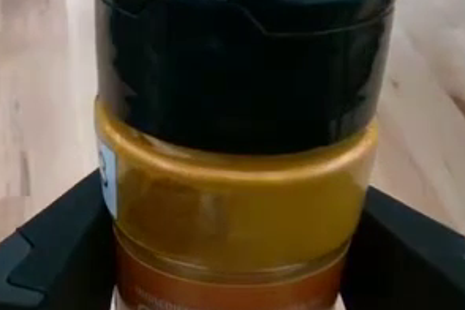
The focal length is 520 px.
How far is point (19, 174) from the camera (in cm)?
26.3
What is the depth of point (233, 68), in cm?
6.1
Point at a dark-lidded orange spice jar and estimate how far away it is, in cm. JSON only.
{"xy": [244, 13], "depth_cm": 5.8}
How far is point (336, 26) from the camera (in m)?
0.06
